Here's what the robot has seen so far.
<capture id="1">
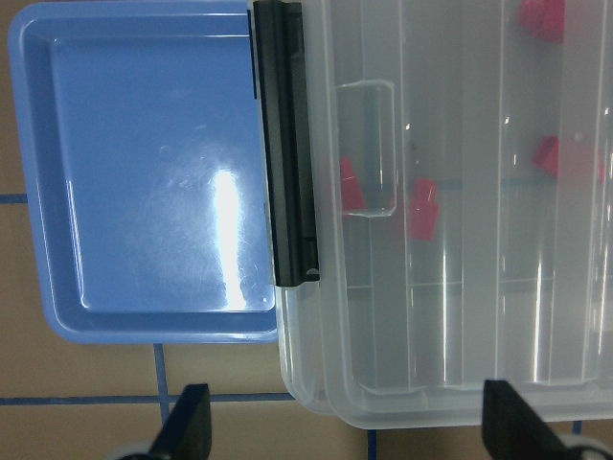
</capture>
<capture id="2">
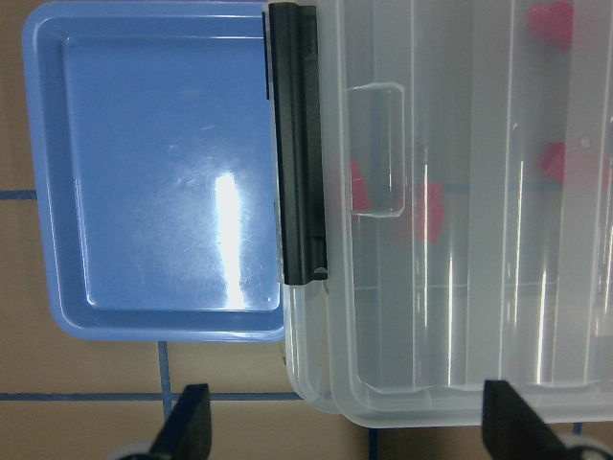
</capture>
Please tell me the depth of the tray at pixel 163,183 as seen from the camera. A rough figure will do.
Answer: 18in
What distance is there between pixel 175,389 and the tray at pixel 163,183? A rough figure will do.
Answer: 9in
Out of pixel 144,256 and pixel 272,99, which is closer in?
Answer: Pixel 272,99
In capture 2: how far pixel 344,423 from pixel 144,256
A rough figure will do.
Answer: 12in
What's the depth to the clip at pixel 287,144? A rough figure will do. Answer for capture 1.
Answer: 11in
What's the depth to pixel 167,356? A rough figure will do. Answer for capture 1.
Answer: 19in
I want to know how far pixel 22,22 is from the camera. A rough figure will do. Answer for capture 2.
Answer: 17in
